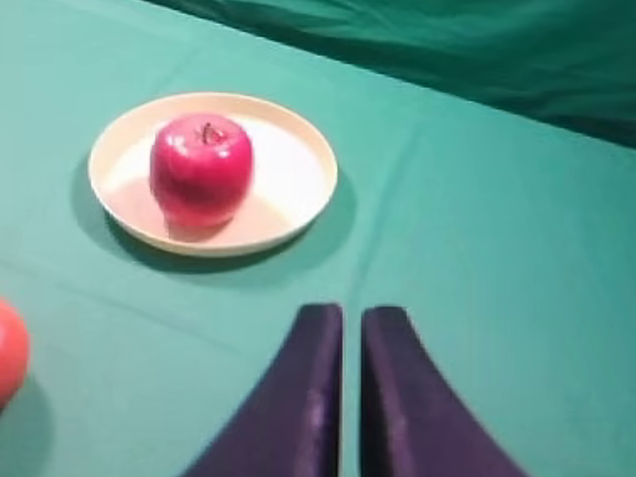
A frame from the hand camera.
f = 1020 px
The distance of the plate seen at <297, 169> from the apple seen at <203, 152> is about 10 centimeters.
The true width of the apple seen at <203, 152> is 6 centimeters.
